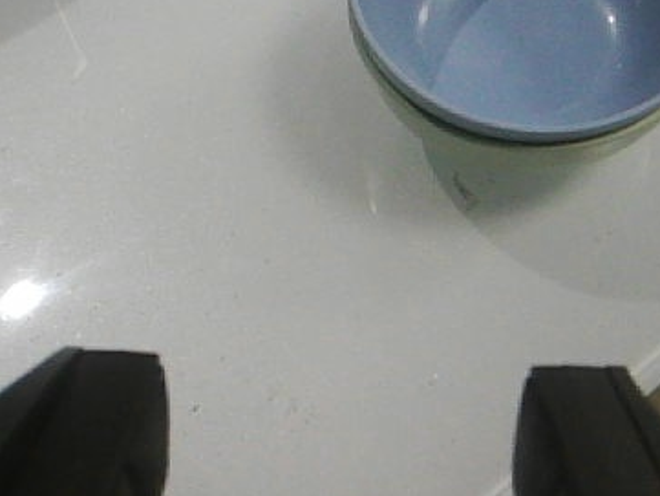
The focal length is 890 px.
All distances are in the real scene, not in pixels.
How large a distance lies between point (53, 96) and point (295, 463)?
194 millimetres

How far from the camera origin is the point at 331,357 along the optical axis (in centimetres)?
33.2

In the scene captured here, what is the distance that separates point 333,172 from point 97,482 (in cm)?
28.0

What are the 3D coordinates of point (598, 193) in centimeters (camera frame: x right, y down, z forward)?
(10.5, -2.2, 34.9)

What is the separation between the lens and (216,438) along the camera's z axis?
1.060ft

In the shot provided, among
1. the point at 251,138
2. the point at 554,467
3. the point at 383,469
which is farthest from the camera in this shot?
the point at 251,138

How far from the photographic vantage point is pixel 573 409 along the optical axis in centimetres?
10.2

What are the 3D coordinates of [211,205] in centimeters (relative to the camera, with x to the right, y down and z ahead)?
(-4.8, -1.7, 36.3)

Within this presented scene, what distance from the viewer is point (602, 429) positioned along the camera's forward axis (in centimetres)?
9.8

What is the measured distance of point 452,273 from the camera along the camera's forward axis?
1.119 ft

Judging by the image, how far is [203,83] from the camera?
38.9cm

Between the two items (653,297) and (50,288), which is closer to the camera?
(653,297)

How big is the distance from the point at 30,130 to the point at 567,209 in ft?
0.745

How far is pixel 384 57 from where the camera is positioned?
11.58 inches

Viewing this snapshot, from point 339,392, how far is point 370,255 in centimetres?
5.5

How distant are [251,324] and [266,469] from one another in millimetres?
54

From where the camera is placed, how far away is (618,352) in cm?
32.3

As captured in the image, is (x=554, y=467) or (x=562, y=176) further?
(x=562, y=176)

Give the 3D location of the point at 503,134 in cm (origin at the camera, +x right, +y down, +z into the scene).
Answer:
(5.6, -3.7, 28.6)

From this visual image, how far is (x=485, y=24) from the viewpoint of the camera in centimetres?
36.3

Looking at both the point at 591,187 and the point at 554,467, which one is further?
the point at 591,187

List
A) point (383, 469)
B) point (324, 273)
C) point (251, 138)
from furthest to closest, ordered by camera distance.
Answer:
point (251, 138)
point (324, 273)
point (383, 469)

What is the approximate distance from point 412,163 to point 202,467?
143 millimetres
